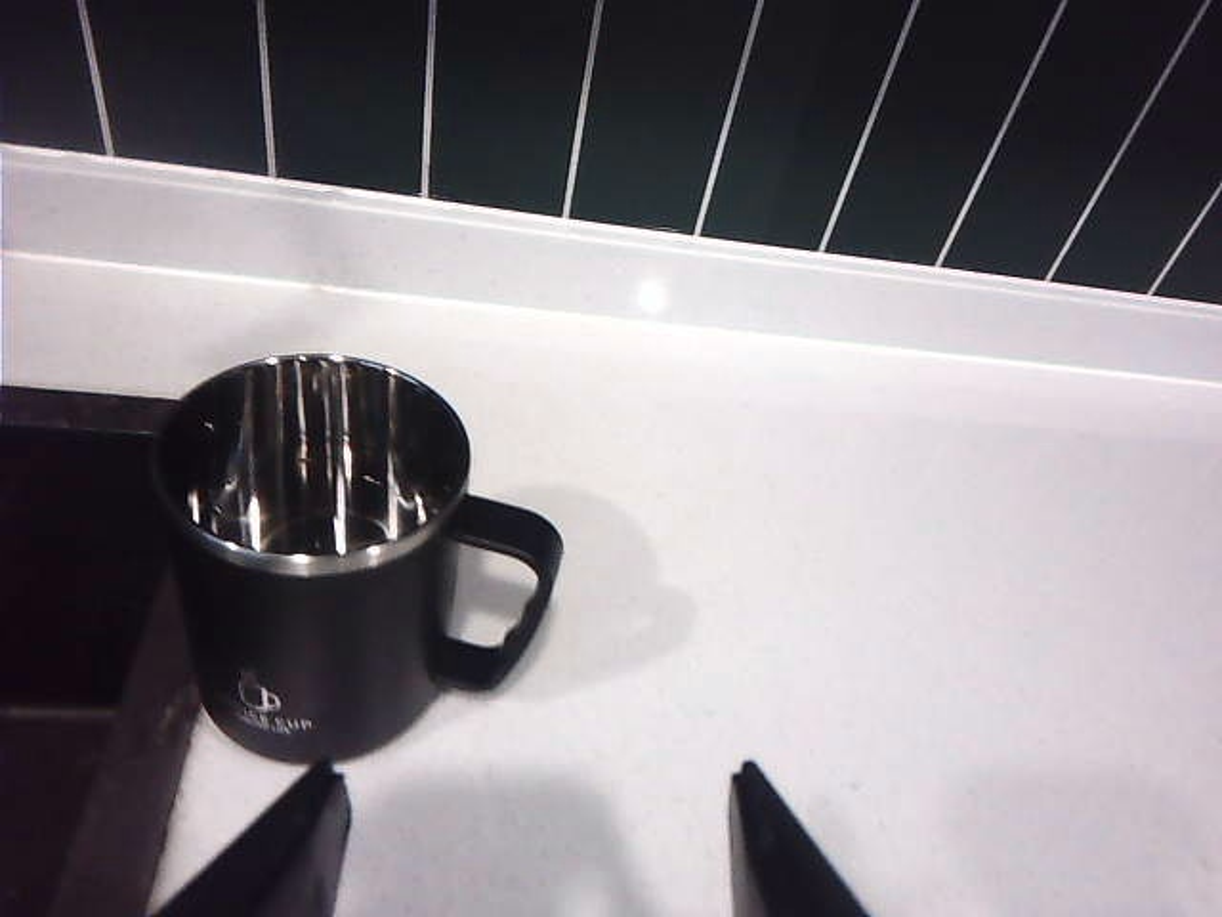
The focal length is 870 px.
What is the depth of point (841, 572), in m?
0.404
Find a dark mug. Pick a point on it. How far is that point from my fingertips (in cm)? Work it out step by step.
Where the fingertips would meet: pixel (540, 794), depth ~ 9.6 cm
Dark mug: pixel (312, 472), depth ~ 28.8 cm
Ahead = object depth - fingertip depth = 28.8 - 9.6 = 19.2 cm
Right of the fingertips ~ -9.4 cm
Down from the fingertips ~ -3.2 cm
Distance = sqrt(ahead**2 + right**2 + down**2) = sqrt(19.2**2 + (-9.4)**2 + (-3.2)**2) = 21.6 cm
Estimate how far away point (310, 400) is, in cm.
27.6
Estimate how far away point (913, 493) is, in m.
0.457
